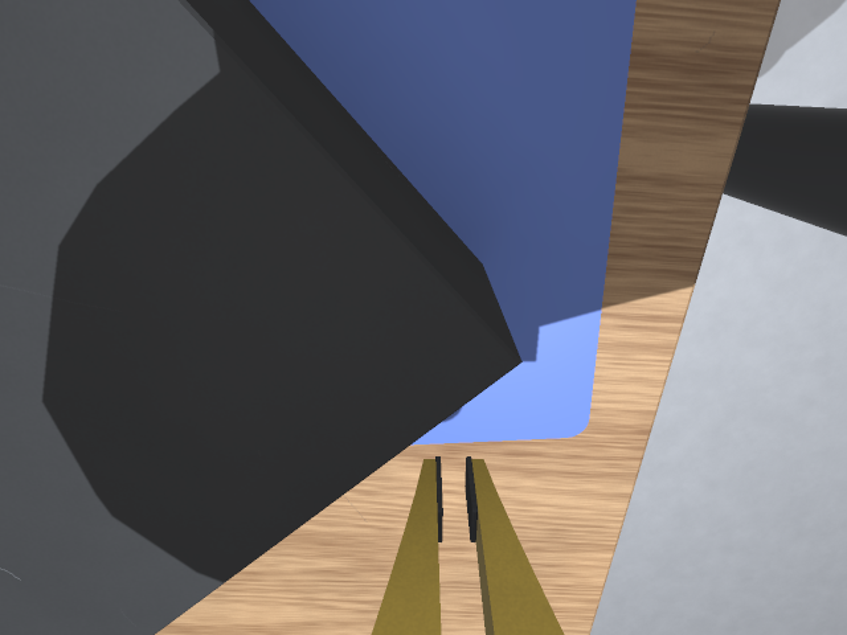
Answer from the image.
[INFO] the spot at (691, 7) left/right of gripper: right
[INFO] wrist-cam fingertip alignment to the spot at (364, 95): 0.026 m left, 0.098 m up
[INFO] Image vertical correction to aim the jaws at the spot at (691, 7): up
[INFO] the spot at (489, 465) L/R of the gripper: right
